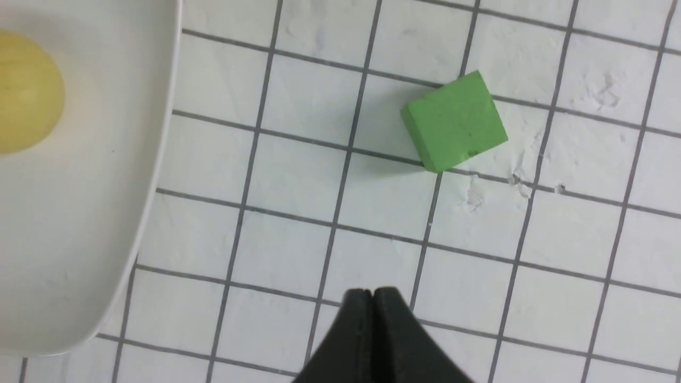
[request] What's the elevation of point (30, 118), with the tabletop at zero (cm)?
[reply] 3.6 cm
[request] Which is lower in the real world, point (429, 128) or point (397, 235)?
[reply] point (397, 235)
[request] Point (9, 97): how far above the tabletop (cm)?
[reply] 4.3 cm
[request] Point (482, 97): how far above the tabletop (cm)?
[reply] 3.6 cm
